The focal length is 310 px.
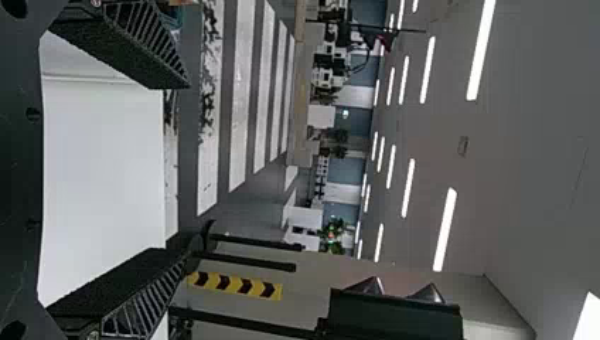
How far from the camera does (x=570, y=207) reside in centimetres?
204.6

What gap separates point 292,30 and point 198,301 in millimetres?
4905

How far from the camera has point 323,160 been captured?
48.513 feet

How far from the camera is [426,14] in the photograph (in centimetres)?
658.1

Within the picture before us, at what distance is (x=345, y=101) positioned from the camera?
14200mm

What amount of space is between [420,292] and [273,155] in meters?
3.88

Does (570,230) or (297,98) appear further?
(297,98)

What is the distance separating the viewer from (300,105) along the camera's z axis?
7.27 m

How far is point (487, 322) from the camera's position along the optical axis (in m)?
2.30

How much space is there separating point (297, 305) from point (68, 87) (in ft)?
7.89

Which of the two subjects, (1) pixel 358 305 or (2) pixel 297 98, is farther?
(2) pixel 297 98

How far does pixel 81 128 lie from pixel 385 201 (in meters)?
8.79

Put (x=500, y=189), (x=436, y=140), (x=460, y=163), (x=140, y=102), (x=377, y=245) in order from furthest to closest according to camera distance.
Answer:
(x=377, y=245) → (x=436, y=140) → (x=460, y=163) → (x=500, y=189) → (x=140, y=102)

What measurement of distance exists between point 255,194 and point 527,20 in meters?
3.67

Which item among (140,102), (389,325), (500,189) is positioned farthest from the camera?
(500,189)

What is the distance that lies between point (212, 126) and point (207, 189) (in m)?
0.56

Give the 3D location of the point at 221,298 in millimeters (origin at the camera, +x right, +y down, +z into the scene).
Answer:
(-652, 1075, 2535)

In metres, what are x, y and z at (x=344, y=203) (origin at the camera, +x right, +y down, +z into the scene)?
(2.145, 1.678, 14.869)

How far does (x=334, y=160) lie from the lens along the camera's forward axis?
48.335 ft

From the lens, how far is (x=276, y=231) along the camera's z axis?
263.84 inches

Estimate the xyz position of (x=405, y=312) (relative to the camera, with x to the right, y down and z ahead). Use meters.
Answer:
(0.575, 0.787, 1.669)

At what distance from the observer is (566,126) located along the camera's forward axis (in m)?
2.17

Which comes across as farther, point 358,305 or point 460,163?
point 460,163
